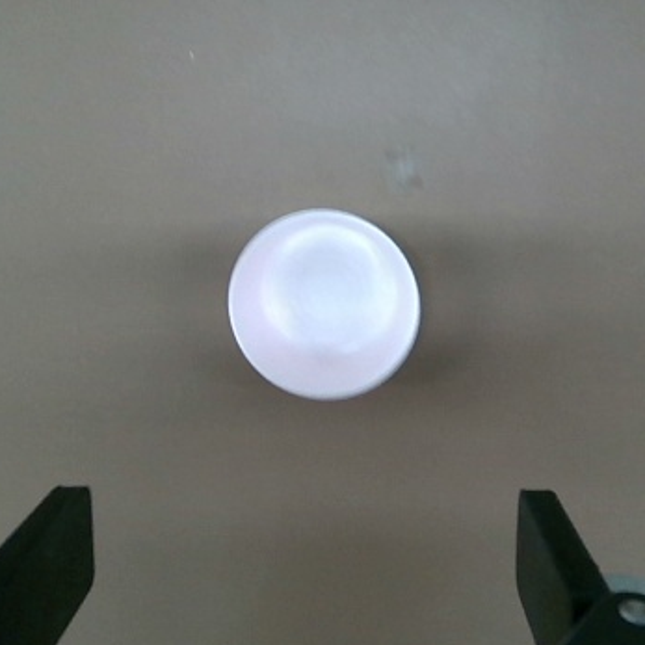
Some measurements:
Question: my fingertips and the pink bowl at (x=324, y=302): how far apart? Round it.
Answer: The Euclidean distance from the gripper fingertips to the pink bowl is 33cm.

